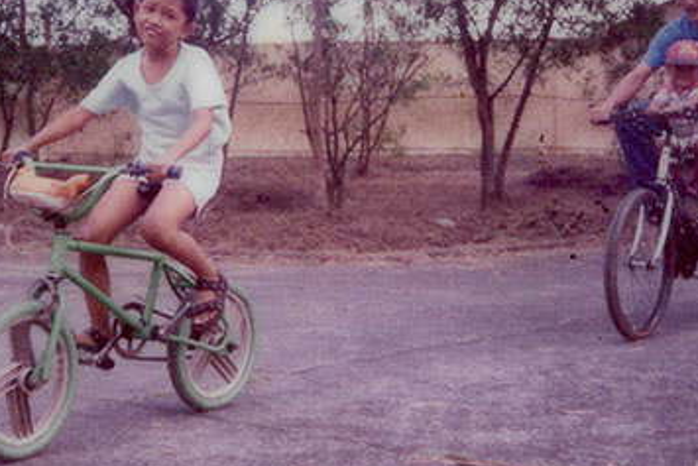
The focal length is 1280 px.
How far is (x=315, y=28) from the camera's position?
13255 millimetres

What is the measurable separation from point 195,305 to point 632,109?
2854 mm

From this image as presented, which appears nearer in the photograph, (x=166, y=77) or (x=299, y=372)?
(x=166, y=77)

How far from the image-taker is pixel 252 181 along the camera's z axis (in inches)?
748

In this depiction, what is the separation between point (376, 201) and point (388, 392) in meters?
11.8

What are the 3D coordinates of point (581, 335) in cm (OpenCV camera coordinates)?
(122, 54, 690)

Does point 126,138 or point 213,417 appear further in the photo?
point 126,138

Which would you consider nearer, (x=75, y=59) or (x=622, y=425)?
(x=622, y=425)

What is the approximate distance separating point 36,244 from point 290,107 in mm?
16445

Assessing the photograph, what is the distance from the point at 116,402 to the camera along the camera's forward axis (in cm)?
520

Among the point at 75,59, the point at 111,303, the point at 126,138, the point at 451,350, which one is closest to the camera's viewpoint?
the point at 111,303

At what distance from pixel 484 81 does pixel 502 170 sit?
186cm

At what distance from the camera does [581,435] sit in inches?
179

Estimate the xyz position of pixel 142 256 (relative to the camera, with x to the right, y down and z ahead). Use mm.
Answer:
(-751, 87, 4636)

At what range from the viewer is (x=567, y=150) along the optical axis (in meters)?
28.9

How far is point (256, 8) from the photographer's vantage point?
1422 centimetres

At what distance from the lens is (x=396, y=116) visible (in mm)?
28438

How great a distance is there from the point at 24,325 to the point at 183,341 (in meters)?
0.76

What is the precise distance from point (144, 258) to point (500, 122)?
75.7 feet

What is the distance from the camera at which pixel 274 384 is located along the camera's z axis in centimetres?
557

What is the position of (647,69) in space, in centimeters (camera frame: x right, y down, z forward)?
(163, -90, 712)

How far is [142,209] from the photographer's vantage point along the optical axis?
15.6 feet

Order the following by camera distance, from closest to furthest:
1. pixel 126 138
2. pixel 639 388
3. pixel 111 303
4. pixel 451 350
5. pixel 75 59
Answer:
pixel 111 303
pixel 639 388
pixel 451 350
pixel 75 59
pixel 126 138
